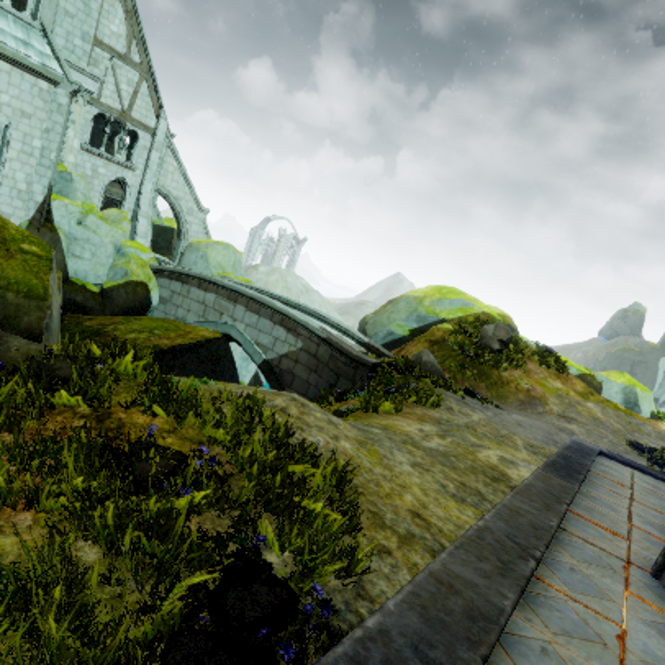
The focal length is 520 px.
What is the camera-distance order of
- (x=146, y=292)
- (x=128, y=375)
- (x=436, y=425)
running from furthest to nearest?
(x=146, y=292) > (x=436, y=425) > (x=128, y=375)

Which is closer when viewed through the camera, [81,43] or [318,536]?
[318,536]

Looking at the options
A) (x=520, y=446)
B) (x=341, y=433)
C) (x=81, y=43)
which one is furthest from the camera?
(x=81, y=43)

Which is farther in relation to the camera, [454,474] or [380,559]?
[454,474]

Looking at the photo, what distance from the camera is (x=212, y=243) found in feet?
89.5

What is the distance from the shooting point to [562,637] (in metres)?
4.53

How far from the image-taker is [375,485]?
6314 mm

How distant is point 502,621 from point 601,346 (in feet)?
259

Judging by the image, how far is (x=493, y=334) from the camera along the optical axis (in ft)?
69.1

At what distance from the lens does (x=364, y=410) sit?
12.4 m

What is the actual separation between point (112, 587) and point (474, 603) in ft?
9.34

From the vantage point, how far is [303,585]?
375 cm

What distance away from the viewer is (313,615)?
3.60 metres

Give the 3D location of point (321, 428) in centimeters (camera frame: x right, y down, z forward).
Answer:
(-17, 132, 705)

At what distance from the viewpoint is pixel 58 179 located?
69.7 ft

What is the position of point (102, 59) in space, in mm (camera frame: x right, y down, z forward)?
(-10805, -12557, 24569)

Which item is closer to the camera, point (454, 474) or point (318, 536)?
point (318, 536)

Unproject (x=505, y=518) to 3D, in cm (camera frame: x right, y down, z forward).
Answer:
(208, 231, 658)

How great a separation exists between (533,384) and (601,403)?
385cm

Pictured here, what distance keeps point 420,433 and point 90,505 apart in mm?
8425

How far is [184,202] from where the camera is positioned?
31.3m

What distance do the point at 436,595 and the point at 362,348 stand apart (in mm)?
16769

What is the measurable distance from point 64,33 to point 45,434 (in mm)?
23806
